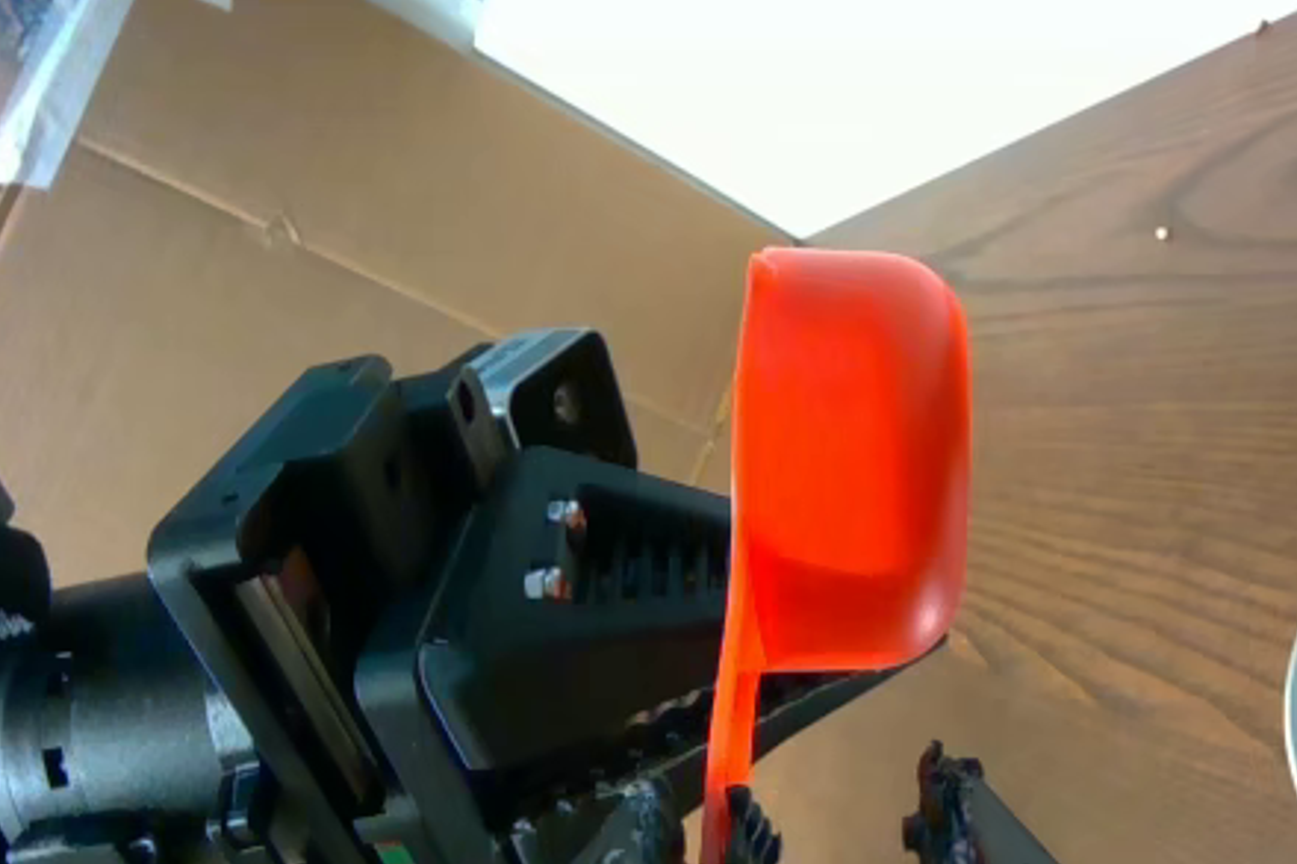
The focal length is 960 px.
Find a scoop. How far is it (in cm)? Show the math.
Location: (853, 334)
Edge pixels: (729, 582), (955, 599)
Apparent size = sqrt((955 - 729)**2 + (599 - 582)**2) = 227 px
Real size ~ 2.9 cm
Depth = focal length * real size / apparent size = 960 * 2.9 / 227 = 12.3 cm
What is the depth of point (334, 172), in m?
0.788
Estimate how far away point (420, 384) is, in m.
0.160
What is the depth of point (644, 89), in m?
0.797
